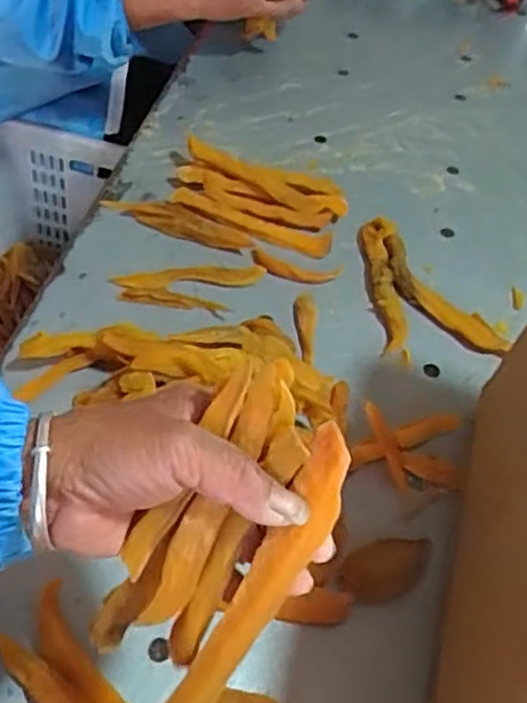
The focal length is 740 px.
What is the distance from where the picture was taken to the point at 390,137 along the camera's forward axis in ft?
2.822

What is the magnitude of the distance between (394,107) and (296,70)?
132mm

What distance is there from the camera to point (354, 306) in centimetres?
69.1

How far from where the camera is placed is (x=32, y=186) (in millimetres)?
1136

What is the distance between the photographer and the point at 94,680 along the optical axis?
44.9 cm

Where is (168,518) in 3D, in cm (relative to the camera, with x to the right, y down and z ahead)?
(-4.4, 7.6, 33.9)

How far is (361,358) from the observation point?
0.659 metres

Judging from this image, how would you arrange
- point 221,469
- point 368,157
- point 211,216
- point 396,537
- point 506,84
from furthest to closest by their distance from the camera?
1. point 506,84
2. point 368,157
3. point 211,216
4. point 396,537
5. point 221,469

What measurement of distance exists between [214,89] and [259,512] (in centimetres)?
67.1

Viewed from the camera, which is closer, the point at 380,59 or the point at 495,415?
the point at 495,415

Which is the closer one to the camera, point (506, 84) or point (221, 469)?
point (221, 469)

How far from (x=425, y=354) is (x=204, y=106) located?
395mm

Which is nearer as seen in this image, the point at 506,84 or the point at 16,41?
the point at 16,41

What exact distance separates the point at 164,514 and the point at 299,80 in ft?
2.313

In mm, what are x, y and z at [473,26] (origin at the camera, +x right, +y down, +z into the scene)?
(305, -474, 1081)

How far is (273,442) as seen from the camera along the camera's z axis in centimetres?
34.1

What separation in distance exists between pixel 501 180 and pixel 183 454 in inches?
26.57

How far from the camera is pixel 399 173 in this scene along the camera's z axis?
32.47 inches

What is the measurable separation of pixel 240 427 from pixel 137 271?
0.376 meters

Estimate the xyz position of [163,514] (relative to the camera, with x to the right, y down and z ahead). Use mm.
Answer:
(-46, 74, 339)

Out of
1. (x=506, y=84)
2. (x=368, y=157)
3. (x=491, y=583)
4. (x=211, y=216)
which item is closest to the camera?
(x=491, y=583)

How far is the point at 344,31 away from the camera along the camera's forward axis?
3.301 feet

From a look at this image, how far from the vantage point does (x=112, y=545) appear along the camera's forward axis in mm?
338
